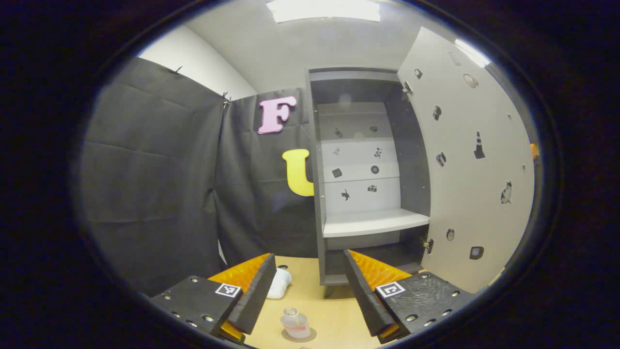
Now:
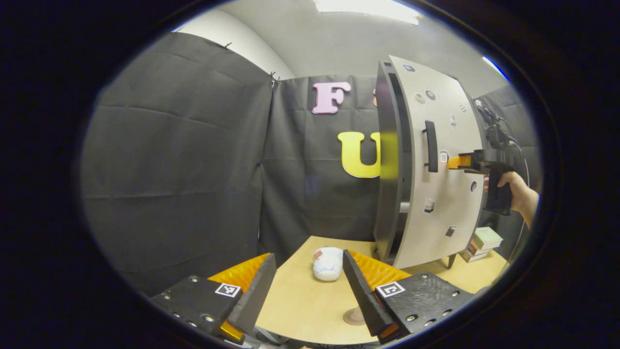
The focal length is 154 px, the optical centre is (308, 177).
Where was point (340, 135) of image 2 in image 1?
[284, 154]
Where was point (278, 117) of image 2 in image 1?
[227, 140]
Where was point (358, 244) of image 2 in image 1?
[313, 261]
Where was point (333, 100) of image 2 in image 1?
[278, 117]
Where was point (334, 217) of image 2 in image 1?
[288, 237]
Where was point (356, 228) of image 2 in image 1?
[310, 246]
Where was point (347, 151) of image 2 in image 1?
[292, 170]
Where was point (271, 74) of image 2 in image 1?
[223, 95]
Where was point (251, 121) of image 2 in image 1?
[201, 147]
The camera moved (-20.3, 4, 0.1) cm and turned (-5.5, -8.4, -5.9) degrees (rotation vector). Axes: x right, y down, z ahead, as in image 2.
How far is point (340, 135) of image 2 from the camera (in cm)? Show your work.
In image 1: (284, 154)
Lens distortion: too large to triangulate
Depth by eye: about 97.7 cm
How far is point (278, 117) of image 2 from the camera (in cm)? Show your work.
In image 1: (227, 140)
Lens distortion: too large to triangulate
Depth by eye: about 112.1 cm
